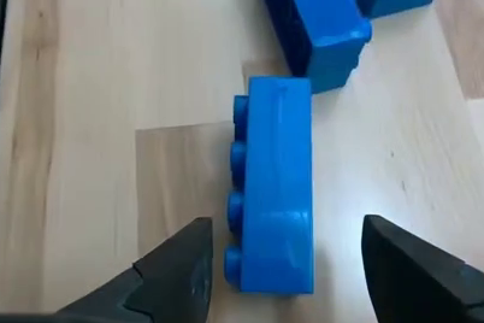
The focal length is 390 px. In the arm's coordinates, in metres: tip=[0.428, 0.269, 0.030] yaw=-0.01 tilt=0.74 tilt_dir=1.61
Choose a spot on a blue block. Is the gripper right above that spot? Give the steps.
Blue block: pixel (270, 263)
Where the gripper would land: (286, 236)
Offset right in the picture ≈ -0.004 m
Offset up in the picture ≈ -0.008 m
Picture right, in the arm's axes = (cos(yaw), sin(yaw)) = (cos(-0.01), sin(-0.01)) = (1.000, -0.010)
Picture up, in the arm's axes = (-sin(yaw), cos(yaw)) = (0.010, 1.000)
Move = offset right * picture right + offset up * picture up = -0.004 * (1.000, -0.010) + (-0.008) * (0.010, 1.000) = (-0.004, -0.008) m
Target = tip + move = (0.428, 0.269) + (-0.004, -0.008) = (0.424, 0.261) m
Length of the move = sqrt((-0.004)^2 + (-0.008)^2) = 0.009 m
Lined up (within 0.02 m)? 0.009 < 0.02, so yes
